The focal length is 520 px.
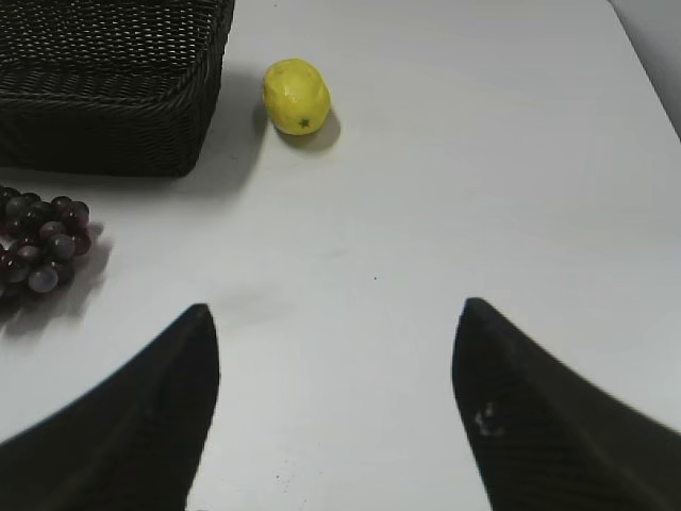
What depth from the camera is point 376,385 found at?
34.8 centimetres

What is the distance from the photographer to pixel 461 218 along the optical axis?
1.379 ft

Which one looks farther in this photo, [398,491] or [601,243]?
[601,243]

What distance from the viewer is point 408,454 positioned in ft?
1.052

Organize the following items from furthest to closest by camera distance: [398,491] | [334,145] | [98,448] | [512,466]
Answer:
[334,145] > [398,491] > [512,466] > [98,448]

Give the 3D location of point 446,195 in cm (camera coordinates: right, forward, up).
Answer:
(8.6, 43.6, 3.4)

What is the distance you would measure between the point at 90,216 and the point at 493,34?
0.446m

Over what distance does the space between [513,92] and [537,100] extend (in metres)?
0.025

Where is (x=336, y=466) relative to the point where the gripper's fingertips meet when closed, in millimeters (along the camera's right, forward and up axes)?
(-3, 200, -116)

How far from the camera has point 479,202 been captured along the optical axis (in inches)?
16.85

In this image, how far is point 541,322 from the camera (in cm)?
36.0

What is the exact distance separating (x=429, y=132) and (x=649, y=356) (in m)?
0.255

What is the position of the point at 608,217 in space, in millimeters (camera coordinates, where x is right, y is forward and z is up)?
(205, 406, 14)

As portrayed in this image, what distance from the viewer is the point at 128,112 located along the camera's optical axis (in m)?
0.385

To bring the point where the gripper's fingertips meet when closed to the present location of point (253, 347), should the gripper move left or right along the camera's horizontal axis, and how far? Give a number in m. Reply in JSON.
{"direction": "left", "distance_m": 0.063}

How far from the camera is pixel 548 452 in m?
0.080

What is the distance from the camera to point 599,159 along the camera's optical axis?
0.445 metres

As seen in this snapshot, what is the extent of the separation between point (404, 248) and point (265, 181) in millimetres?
143

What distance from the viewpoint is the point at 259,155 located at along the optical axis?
0.486m

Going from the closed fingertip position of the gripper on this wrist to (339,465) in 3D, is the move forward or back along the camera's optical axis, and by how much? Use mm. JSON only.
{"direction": "forward", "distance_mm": 200}

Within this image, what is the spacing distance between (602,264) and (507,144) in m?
0.139

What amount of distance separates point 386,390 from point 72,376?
0.732 ft

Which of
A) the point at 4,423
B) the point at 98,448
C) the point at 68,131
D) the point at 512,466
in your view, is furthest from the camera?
the point at 68,131

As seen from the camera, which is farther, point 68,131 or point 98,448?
point 68,131

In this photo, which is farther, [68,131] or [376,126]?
[376,126]

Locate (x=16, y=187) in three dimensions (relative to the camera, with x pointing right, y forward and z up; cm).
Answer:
(-30.4, 49.1, 4.5)

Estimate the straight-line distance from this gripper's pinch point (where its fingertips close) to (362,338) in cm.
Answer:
25.2
